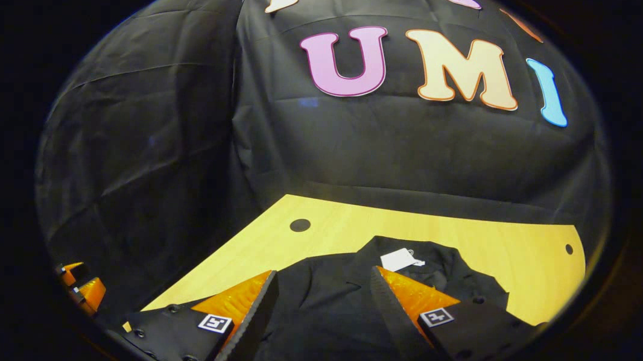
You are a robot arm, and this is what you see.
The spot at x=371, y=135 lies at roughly 25.4 inches from the camera.
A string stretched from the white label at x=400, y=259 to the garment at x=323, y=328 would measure 8.1 inches.
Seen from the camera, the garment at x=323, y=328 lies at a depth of 7.9 inches.
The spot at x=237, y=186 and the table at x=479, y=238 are 34.9 inches apart.
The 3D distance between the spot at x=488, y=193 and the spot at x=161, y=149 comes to 44.2 inches.
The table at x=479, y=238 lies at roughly 13.4 inches from the camera.
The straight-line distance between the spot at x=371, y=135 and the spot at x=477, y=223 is 17.9 inches.
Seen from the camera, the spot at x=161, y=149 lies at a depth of 19.2 inches.
